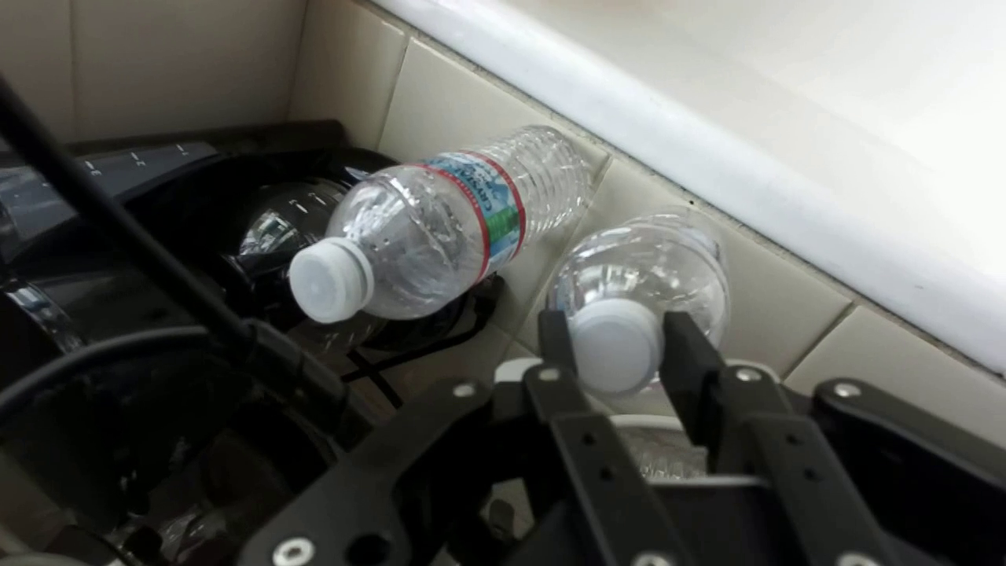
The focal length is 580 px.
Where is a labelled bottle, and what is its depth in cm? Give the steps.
Location: (431, 225)
Opposite edges: (396, 166), (475, 282)
Apparent size = √((475 − 396)² + (282 − 166)²) = 140 px
Actual size ≈ 5.7 cm
Depth = focal length × actual size ÷ apparent size = 580 × 5.7 ÷ 140 = 23.6 cm
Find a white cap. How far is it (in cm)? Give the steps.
Location: (330, 266)
Opposite edges: (295, 299), (369, 262)
Apparent size = √((369 − 295)² + (299 − 262)²) = 83 px
Actual size ≈ 3.1 cm
Depth = focal length × actual size ÷ apparent size = 580 × 3.1 ÷ 83 = 21.7 cm
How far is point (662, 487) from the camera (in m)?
0.10
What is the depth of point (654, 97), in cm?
32.2
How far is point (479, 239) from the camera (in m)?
0.24
